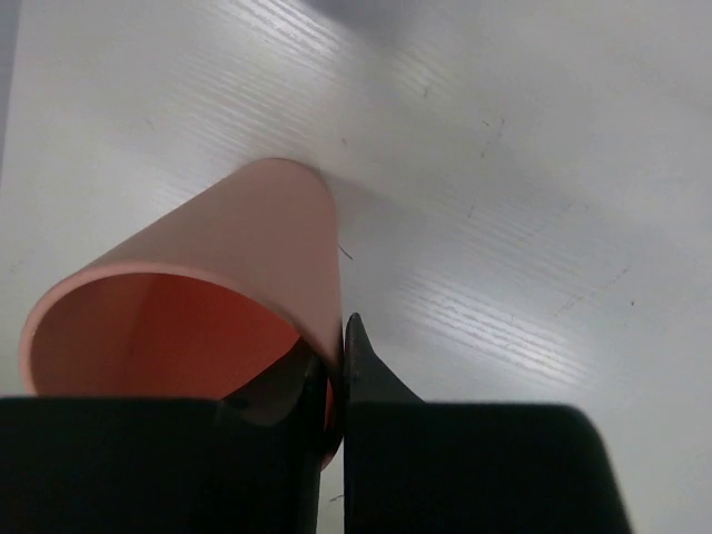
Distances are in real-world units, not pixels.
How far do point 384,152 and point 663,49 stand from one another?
128 millimetres

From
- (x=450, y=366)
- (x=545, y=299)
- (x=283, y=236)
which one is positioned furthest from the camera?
(x=450, y=366)

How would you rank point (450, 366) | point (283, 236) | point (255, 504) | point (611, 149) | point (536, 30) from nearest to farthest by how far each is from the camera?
1. point (255, 504)
2. point (283, 236)
3. point (536, 30)
4. point (611, 149)
5. point (450, 366)

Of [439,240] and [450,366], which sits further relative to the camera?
[450,366]

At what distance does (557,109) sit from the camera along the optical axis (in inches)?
7.88

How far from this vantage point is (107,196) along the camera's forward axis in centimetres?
22.6

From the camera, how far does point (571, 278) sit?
0.239 meters

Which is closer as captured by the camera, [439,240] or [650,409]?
[439,240]

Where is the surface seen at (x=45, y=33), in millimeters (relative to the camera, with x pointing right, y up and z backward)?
(-138, 106, -193)

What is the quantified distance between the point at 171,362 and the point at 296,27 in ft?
0.484

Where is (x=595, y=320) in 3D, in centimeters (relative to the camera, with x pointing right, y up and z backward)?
(13.9, -2.9, -25.1)

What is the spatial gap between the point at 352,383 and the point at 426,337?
0.588ft

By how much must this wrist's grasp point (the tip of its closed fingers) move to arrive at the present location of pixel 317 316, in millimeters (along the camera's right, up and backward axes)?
(-4, 5, 39)

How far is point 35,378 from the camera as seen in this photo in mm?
109

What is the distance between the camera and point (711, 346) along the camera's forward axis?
25.7cm

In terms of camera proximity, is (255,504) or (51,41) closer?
(255,504)

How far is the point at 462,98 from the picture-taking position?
0.199 metres

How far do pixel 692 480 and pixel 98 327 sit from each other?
389 mm

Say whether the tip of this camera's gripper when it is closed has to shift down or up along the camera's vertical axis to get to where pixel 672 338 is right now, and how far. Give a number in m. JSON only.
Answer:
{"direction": "down", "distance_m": 0.023}

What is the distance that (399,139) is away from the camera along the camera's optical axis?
208 millimetres

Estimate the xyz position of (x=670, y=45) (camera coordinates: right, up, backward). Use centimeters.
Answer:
(13.6, 9.8, -18.7)

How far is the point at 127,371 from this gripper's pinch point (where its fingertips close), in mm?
71

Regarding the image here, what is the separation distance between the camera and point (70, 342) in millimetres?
120

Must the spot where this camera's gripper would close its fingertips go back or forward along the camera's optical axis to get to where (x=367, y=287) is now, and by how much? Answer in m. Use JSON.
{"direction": "forward", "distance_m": 0.096}

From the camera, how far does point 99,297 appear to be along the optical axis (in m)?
0.128

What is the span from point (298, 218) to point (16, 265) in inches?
7.79

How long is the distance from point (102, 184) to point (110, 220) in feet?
0.066
